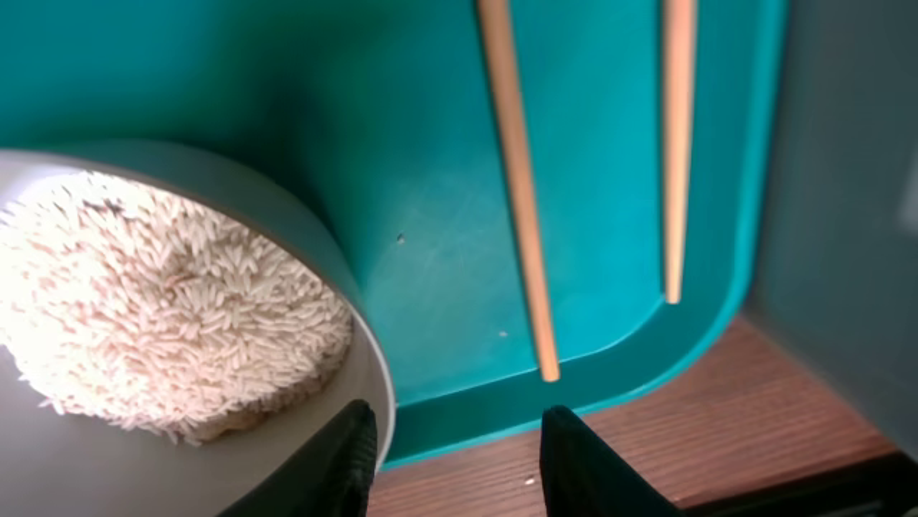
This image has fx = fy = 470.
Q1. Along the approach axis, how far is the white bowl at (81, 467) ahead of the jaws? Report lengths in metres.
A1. 0.023 metres.

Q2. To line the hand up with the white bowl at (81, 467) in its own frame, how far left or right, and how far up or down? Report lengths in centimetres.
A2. 11.0 centimetres left / 4.2 centimetres down.

